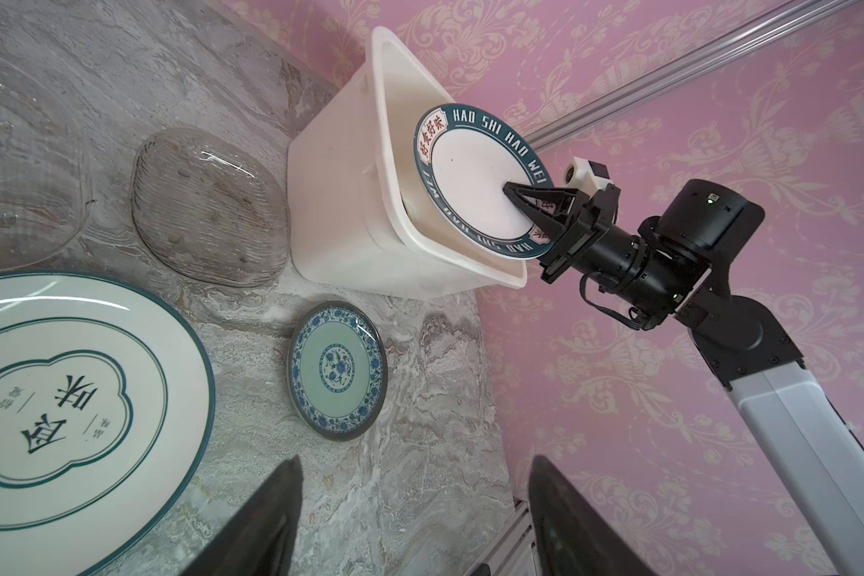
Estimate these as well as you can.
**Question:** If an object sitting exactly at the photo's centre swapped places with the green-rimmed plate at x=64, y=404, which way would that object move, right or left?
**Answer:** left

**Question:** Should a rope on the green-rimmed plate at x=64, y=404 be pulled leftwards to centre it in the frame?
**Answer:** no

